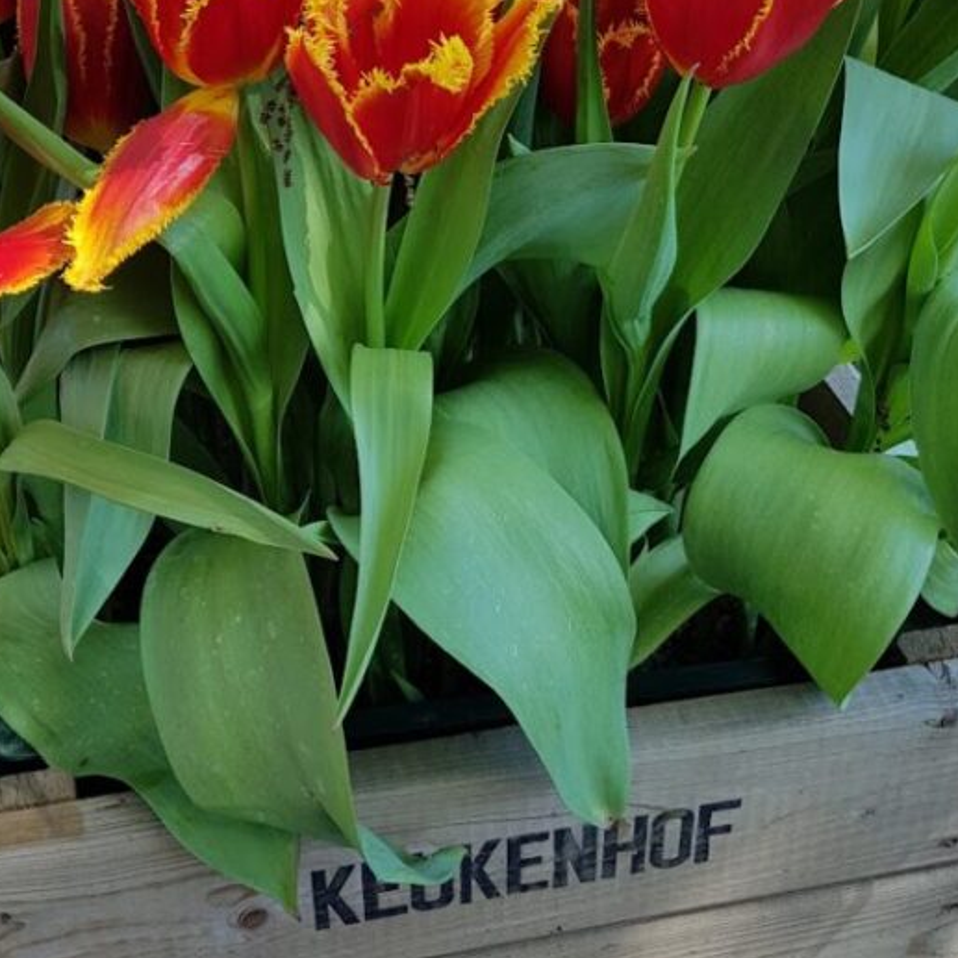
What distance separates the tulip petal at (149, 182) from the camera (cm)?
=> 101.6 cm
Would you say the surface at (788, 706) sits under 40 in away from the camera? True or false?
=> False
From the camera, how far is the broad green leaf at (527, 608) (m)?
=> 1.143 m
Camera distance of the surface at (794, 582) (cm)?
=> 116.7 cm
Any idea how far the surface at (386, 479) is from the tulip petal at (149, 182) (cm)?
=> 17.4 cm
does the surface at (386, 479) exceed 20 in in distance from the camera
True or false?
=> True
